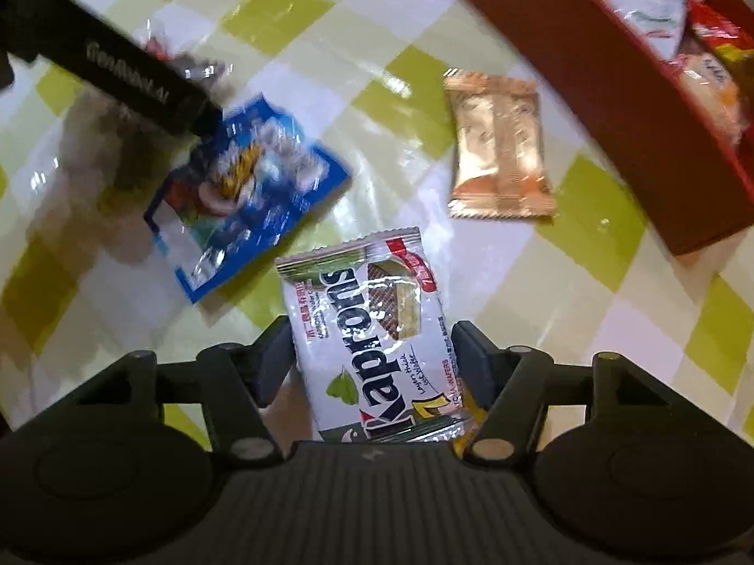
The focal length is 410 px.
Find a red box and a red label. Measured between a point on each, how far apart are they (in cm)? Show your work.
Red box: pixel (699, 191), depth ≈ 14.0 cm
Red label: pixel (412, 261), depth ≈ 14.2 cm
Difference in the image plane ≈ 13.6 cm
Depth difference = 14.2 − 14.0 = 0.2 cm
Straight-line distance = √(difference in the image plane² + depth difference²) = √(13.6² + 0.2²) = 13.6 cm
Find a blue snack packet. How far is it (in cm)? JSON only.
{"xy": [251, 179], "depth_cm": 17.4}
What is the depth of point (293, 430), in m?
0.16
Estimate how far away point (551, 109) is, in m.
0.20
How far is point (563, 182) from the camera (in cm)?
18.7
